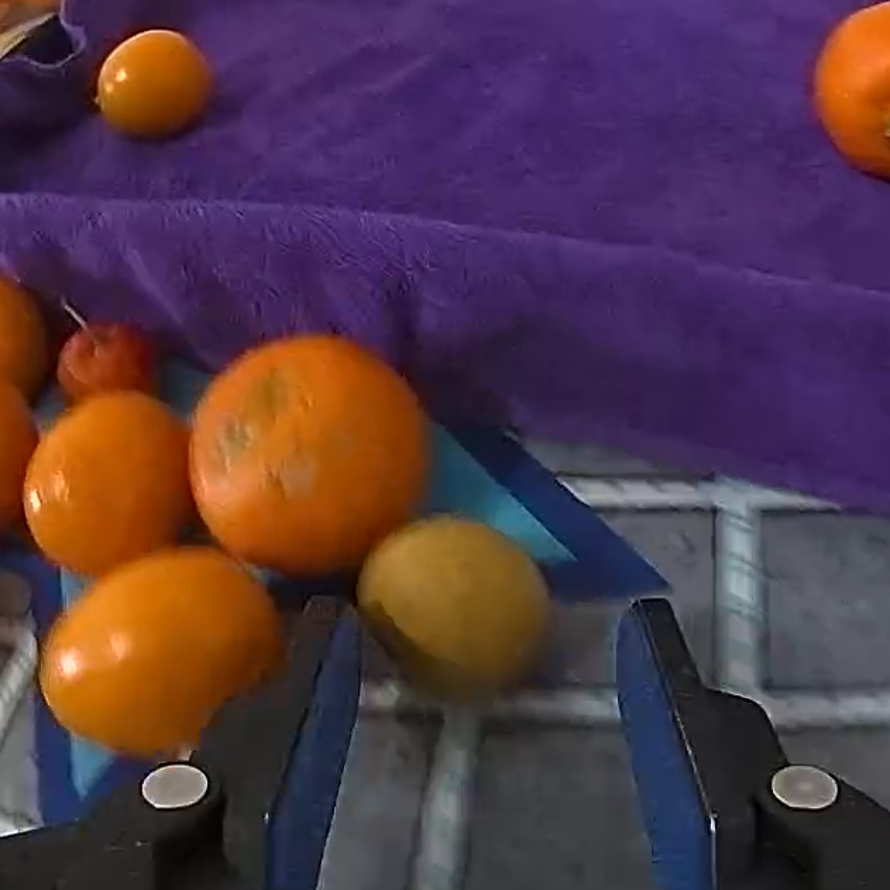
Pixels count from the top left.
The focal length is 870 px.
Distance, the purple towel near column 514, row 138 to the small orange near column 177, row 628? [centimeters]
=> Straight line: 14.6 cm.
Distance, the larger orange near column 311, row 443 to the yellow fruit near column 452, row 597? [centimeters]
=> Straight line: 3.2 cm.
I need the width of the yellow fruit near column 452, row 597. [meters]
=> Roughly 0.024 m.
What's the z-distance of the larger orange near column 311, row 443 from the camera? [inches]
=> It's 5.1 in away.
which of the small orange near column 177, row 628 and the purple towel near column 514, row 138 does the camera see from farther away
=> It would be the purple towel.
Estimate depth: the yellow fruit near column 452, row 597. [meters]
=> That's 0.120 m.
